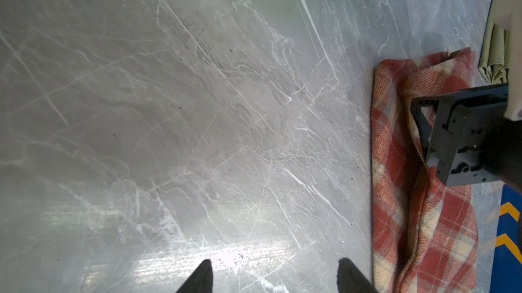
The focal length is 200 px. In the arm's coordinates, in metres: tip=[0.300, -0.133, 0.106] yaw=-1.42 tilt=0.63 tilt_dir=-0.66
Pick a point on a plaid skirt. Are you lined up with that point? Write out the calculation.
Plaid skirt: at (424, 198)
Spot straight below the gripper: (224, 213)
Gap right in the picture ≈ 0.230 m
Gap up in the picture ≈ -0.004 m
Picture right, in the arm's axes = (cos(yaw), sin(yaw)) = (cos(-1.42), sin(-1.42)) = (0.150, -0.989)
Picture up, in the arm's axes = (-sin(yaw), cos(yaw)) = (0.989, 0.150)
Move = gap right × picture right + gap up × picture up = 0.230 × (0.150, -0.989) + (-0.004) × (0.989, 0.150) = (0.031, -0.228) m
Goal = tip + move = (0.300, -0.133) + (0.031, -0.228) = (0.331, -0.361) m
Distance to move = √(0.031² + (-0.228)²) = 0.230 m
Lined up (within 0.02 m)? 0.230 ≥ 0.02, so no
